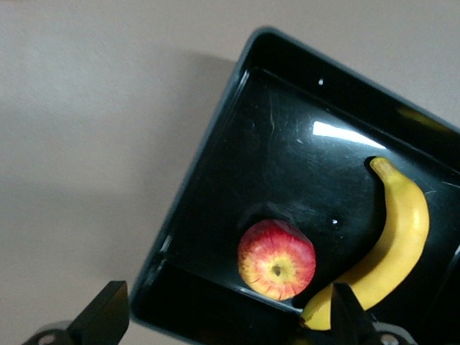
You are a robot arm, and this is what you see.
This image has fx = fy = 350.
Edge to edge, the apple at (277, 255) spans 74 mm.
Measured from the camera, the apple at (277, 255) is 300 mm away.
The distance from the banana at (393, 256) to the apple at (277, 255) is 122 mm.
